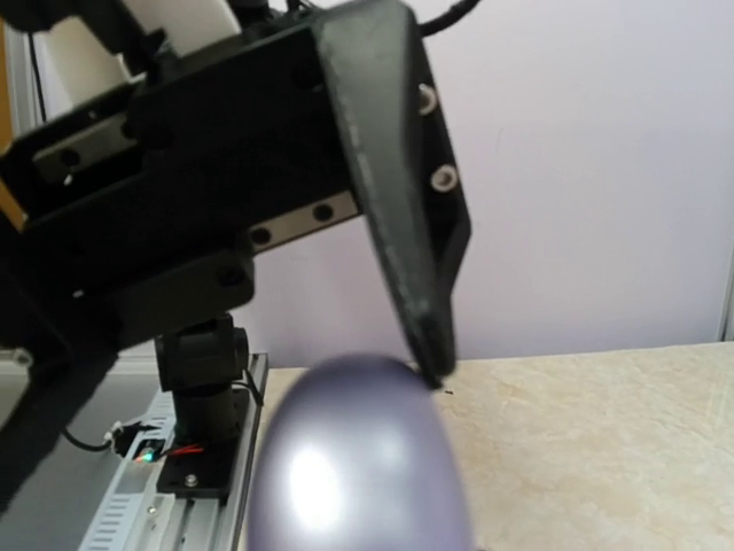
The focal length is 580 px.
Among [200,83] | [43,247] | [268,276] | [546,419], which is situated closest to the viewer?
[200,83]

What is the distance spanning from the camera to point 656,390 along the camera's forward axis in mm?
678

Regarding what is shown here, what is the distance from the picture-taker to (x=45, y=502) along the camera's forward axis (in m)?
0.49

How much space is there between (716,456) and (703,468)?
0.104ft

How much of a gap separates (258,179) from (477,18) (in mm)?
652

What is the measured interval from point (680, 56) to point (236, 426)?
756 mm

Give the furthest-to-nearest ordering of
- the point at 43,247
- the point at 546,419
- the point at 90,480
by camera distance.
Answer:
the point at 546,419 → the point at 90,480 → the point at 43,247

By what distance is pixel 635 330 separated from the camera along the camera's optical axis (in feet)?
2.79

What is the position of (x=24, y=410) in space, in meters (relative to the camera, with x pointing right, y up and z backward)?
(-0.078, -0.031, -0.123)

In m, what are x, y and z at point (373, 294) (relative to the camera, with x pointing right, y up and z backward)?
(0.016, -0.025, -0.801)

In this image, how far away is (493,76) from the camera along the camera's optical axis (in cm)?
72.8

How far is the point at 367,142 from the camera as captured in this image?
98 millimetres

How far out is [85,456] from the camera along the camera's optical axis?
22.21 inches

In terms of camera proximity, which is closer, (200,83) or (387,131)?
(387,131)

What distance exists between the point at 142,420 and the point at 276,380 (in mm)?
178

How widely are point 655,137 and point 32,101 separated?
84.8 centimetres

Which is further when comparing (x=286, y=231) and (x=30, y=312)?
(x=286, y=231)

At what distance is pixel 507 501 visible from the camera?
49.8 centimetres

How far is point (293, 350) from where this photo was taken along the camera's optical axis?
81.9 cm

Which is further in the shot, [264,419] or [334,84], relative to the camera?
[264,419]

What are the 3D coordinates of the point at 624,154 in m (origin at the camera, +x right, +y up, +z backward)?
(0.368, 0.170, -0.769)

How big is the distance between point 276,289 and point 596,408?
43.8 centimetres

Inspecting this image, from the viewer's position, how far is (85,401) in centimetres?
14.8
